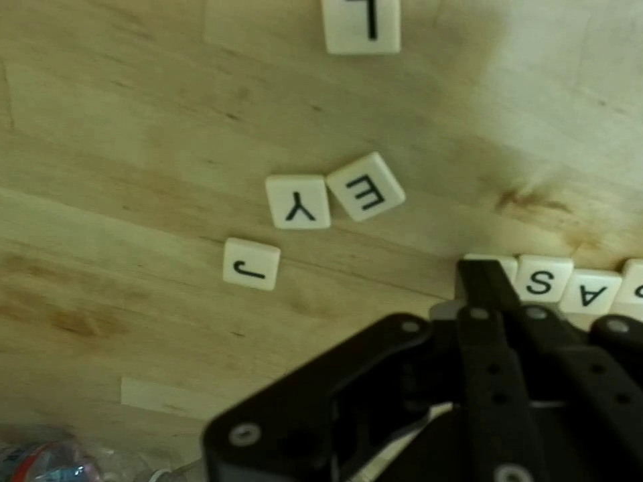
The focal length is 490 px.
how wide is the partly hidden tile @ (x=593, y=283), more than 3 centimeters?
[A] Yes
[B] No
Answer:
B
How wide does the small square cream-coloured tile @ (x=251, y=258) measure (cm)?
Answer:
1.9 centimeters
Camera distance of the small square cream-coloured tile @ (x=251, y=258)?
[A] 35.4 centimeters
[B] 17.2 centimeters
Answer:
B
